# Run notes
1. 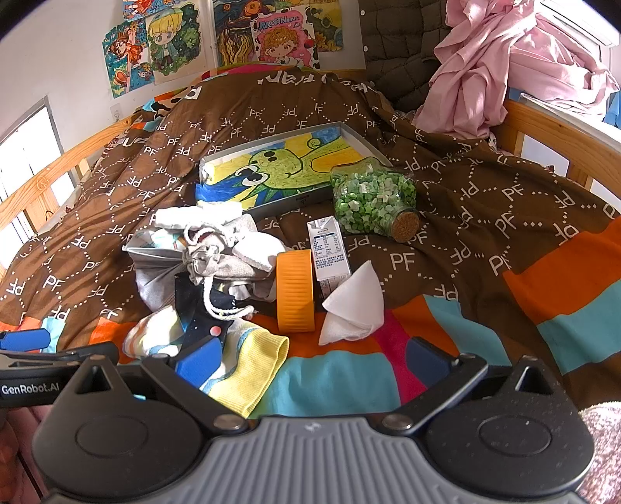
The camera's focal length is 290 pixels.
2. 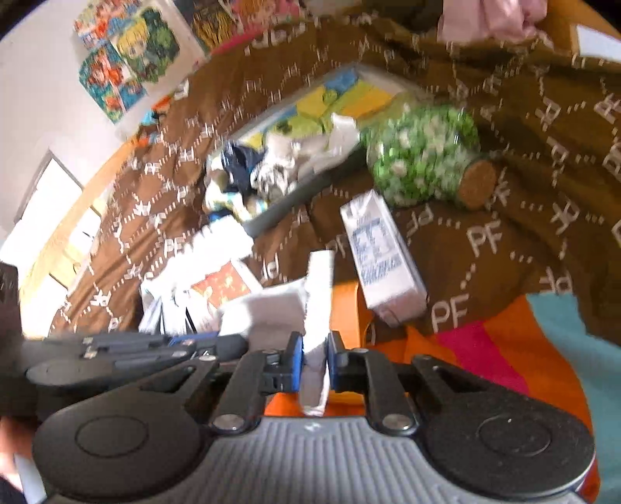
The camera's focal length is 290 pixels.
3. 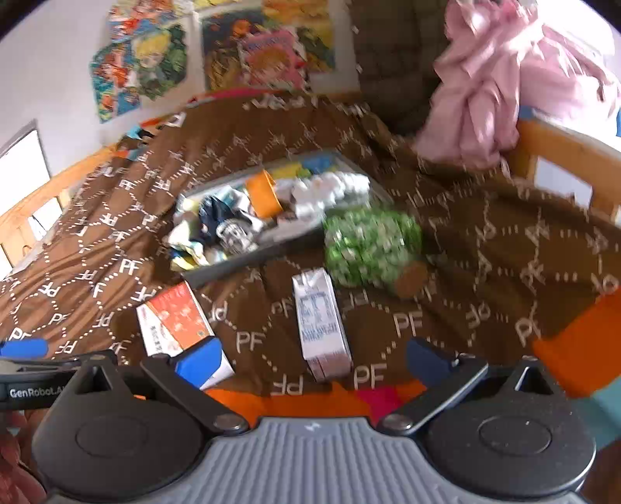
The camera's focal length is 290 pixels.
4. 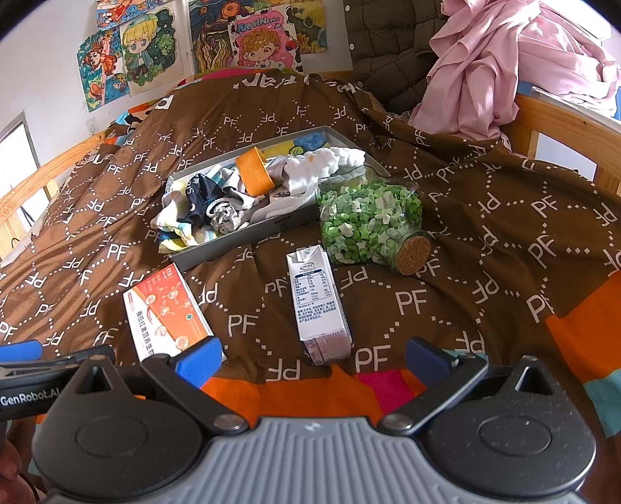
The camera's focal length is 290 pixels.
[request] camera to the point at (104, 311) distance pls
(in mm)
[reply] 314
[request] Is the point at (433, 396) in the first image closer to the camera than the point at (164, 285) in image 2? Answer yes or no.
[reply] Yes
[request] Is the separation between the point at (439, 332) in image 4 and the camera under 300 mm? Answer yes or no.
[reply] Yes
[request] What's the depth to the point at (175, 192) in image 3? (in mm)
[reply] 576
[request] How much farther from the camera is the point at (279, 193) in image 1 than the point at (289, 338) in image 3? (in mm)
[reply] 228
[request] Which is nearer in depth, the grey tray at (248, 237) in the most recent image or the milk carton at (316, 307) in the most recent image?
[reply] milk carton
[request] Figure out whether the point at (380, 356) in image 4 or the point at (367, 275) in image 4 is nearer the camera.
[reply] point at (380, 356) in image 4
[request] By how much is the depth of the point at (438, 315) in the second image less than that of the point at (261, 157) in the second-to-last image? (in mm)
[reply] 427
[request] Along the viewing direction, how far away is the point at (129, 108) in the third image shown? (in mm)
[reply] 956
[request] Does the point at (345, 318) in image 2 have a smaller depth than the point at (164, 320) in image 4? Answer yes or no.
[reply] Yes
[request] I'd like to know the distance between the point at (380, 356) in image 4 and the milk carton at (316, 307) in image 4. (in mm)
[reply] 73
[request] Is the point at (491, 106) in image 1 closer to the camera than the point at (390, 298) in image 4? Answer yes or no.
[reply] No
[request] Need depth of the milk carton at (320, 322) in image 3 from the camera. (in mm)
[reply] 281
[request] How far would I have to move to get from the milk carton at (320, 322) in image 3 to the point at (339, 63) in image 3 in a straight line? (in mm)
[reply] 1121
